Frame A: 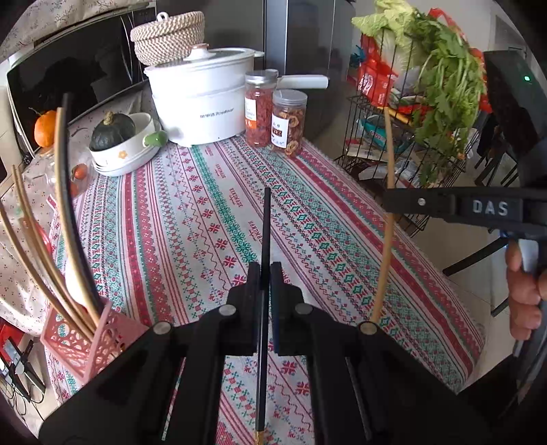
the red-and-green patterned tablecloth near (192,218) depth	11.4 in
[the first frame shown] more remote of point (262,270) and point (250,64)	point (250,64)
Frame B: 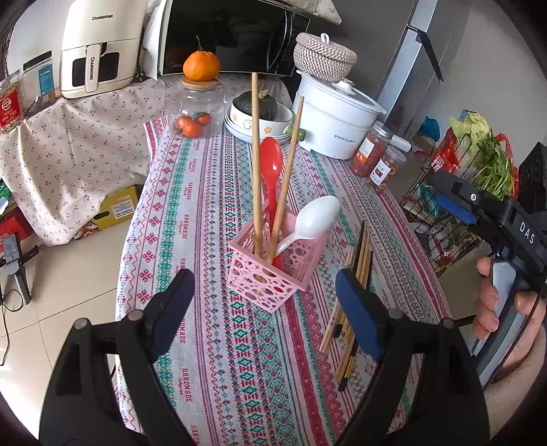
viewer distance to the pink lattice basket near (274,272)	6.7 in
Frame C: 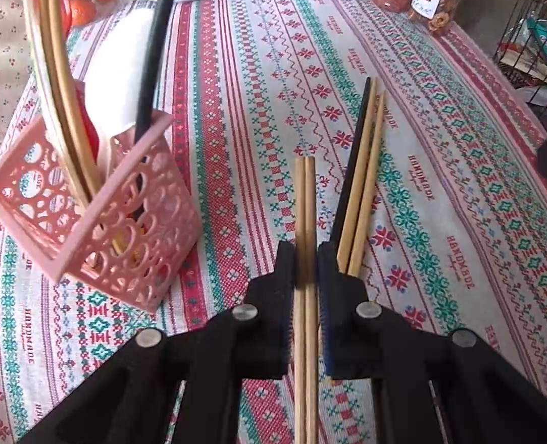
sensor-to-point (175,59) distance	10.5 in
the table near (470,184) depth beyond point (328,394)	2.1 in
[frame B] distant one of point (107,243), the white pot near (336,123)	point (107,243)
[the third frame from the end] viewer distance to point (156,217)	11.4 in
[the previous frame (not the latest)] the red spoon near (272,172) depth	8.4 in
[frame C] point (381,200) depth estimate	8.1 in
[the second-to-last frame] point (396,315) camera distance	2.7 in
